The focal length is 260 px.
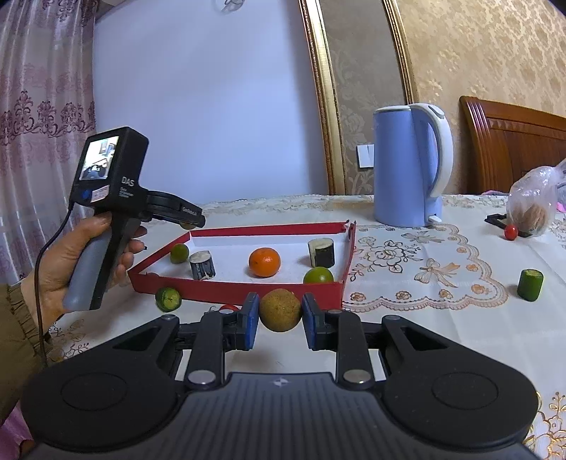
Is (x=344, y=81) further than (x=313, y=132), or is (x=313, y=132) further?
(x=313, y=132)

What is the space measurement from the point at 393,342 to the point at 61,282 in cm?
25.2

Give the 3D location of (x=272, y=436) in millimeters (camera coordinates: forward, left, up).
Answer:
(39, 1, -37)

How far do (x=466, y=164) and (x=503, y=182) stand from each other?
7.71 inches

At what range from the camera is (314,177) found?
1122 millimetres

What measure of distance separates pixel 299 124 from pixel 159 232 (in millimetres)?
730

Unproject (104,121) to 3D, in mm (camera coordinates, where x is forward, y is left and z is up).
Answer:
(1163, 1007, 656)

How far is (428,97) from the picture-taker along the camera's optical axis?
874mm

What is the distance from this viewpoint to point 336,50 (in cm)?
84.7

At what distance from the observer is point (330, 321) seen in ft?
0.32

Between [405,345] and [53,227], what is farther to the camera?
[53,227]

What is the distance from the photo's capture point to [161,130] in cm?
114.3

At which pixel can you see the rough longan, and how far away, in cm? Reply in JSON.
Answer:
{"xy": [280, 310], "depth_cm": 12.2}

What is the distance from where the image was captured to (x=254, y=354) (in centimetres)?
22.3

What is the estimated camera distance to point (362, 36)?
80.3 centimetres

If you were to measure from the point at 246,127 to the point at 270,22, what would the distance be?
52.9cm

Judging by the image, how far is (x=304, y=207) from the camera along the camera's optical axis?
0.69 m

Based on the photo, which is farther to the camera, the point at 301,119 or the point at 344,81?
the point at 301,119
